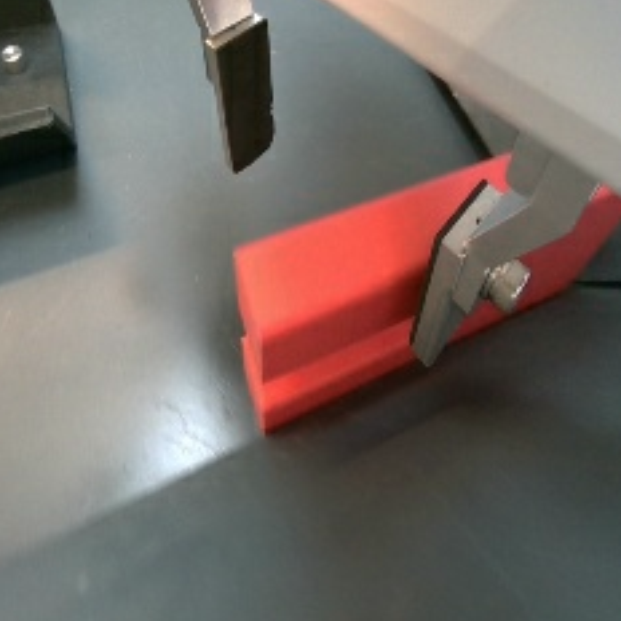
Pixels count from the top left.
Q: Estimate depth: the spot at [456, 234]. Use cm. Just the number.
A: 11.3
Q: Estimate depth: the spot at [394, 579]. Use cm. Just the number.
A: 9.4
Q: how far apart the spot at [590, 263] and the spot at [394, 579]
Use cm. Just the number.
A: 15.8
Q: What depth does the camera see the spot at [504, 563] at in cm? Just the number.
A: 9.1
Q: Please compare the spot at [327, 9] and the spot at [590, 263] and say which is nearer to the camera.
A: spot at [590, 263]
